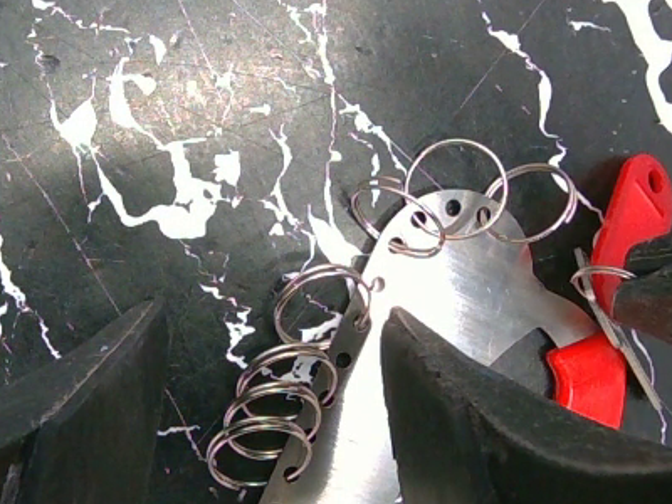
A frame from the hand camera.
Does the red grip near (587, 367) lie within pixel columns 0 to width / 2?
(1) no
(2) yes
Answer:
(1) no
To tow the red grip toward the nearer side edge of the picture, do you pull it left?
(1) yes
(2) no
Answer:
(2) no
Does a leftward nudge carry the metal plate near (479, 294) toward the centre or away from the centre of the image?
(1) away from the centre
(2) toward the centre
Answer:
(2) toward the centre
